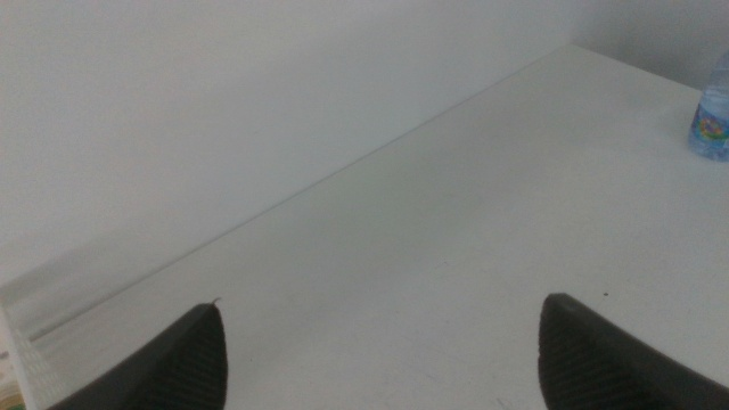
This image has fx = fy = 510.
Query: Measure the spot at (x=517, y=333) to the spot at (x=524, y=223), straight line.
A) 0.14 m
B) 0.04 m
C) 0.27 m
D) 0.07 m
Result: A
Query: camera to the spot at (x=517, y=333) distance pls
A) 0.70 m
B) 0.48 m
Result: B
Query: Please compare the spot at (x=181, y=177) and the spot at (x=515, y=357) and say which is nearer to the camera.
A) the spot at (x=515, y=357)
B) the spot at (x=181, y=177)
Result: A
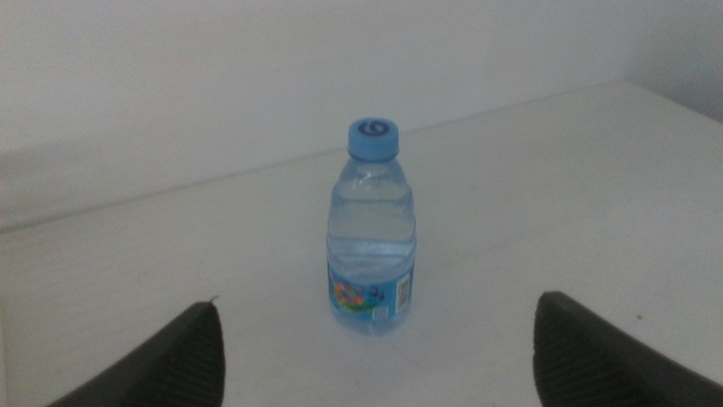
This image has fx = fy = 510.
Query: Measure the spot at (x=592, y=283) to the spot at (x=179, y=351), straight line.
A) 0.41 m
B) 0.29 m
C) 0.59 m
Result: A
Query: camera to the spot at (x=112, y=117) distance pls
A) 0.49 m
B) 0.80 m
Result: A
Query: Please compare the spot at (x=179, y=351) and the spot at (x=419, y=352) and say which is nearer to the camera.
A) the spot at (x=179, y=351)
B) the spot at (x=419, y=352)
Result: A
